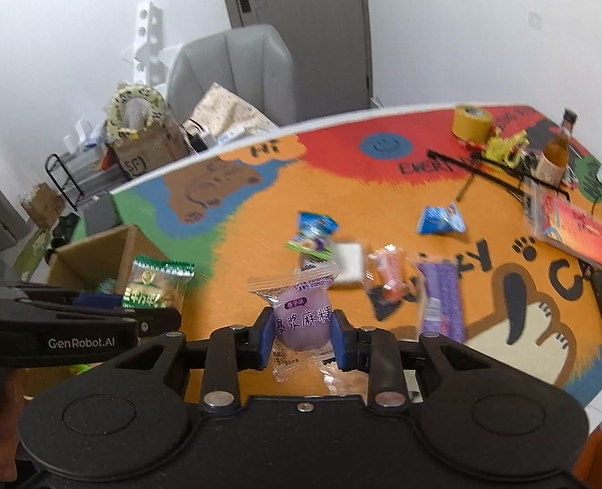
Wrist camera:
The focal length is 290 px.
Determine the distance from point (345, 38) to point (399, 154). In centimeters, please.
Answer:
The actual distance between point (345, 38) and point (399, 154) is close to 167.5 cm.
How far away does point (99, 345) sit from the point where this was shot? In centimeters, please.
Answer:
In camera coordinates, point (99, 345) has a depth of 9.5 cm.
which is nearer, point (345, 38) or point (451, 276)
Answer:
Measured from the camera, the closer of point (345, 38) and point (451, 276) is point (451, 276).
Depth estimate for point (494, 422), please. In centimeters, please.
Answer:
Looking through the camera, point (494, 422) is about 4.2 cm away.
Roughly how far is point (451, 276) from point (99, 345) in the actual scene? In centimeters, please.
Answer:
Taking depth into account, point (451, 276) and point (99, 345) are 30.8 cm apart.
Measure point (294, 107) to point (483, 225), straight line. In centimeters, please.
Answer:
The segment joining point (294, 107) and point (483, 225) has a length of 80.2 cm.
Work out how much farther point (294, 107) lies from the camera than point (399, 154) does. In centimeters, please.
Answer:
The camera's distance to point (294, 107) is greater than its distance to point (399, 154) by 48.3 cm.
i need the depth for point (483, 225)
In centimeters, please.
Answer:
The depth of point (483, 225) is 34.4 cm.
